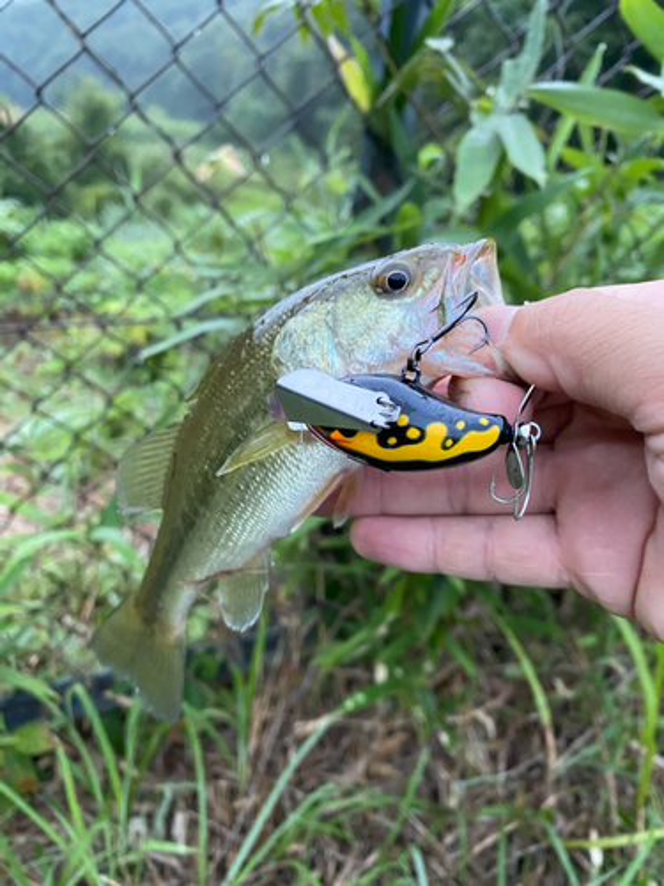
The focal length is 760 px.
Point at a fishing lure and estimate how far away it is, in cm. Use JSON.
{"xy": [409, 422], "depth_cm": 18.9}
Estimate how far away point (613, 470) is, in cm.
24.5
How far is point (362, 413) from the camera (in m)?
0.185
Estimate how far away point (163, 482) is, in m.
0.252
